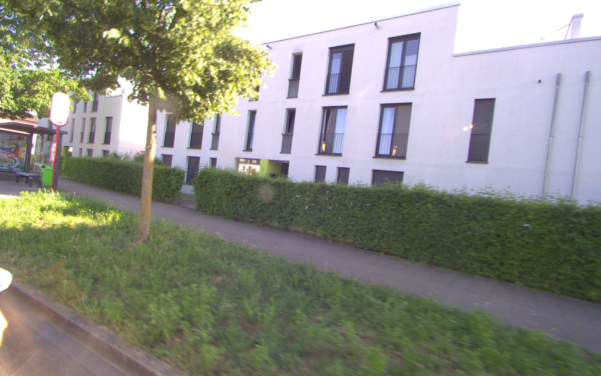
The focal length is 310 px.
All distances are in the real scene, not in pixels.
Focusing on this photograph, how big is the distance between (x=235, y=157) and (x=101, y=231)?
12.6m

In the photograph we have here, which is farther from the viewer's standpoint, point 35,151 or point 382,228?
point 35,151

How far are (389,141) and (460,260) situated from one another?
29.5ft

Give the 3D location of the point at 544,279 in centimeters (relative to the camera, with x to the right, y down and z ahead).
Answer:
(447, 160, 560)

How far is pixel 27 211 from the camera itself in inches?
305

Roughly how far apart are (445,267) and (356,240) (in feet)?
6.79

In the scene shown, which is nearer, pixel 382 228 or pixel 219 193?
pixel 382 228

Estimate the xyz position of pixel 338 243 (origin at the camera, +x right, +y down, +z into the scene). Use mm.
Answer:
(1041, 1450, 8352)

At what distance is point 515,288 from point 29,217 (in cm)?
1018

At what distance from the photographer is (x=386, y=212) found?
7209 mm

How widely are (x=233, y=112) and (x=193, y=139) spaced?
17.4 m

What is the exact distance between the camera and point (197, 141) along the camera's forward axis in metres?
20.9

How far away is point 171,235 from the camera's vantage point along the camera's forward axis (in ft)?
21.7

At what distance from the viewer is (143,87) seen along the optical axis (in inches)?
170

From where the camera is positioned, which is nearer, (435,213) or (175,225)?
(435,213)

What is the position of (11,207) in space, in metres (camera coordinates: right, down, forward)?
(-7.18, 0.46, 7.72)

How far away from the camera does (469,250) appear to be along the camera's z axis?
6265 millimetres

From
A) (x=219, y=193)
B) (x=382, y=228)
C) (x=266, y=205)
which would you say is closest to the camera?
(x=382, y=228)

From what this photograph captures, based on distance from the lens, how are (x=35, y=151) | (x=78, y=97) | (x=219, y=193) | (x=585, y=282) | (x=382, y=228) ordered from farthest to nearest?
1. (x=78, y=97)
2. (x=35, y=151)
3. (x=219, y=193)
4. (x=382, y=228)
5. (x=585, y=282)

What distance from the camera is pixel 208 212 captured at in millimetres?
10985

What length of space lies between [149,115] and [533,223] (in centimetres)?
712

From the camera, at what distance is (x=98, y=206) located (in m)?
9.12

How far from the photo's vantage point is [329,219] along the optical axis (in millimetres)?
8155
